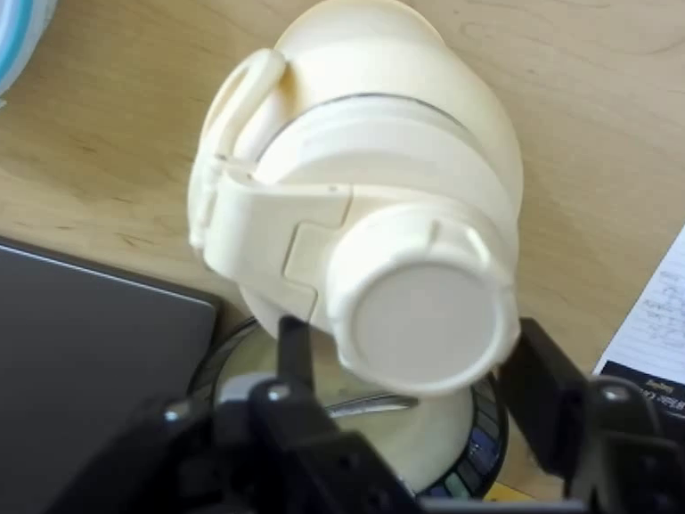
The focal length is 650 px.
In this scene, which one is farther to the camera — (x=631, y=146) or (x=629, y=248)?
(x=629, y=248)

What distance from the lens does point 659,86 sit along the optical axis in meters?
0.375

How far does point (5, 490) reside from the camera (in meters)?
0.480

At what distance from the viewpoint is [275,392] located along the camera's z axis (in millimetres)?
122

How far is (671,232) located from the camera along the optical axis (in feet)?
1.346

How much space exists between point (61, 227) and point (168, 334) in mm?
98

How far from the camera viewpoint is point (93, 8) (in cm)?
35.4

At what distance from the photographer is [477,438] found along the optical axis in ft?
1.376

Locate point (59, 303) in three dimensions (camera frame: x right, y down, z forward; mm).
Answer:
(-186, 30, 413)

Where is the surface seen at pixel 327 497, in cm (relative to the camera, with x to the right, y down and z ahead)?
(-0.2, 3.3, 8.8)

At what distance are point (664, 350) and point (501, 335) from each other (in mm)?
350

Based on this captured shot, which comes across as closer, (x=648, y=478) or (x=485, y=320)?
(x=648, y=478)

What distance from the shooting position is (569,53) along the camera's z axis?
367mm

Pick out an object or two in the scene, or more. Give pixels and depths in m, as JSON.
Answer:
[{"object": "bottle", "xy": [399, 141], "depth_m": 0.156}]

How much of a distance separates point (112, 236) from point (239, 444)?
32.7 cm

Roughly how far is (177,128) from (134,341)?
0.145 meters

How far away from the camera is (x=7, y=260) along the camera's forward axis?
1.315ft
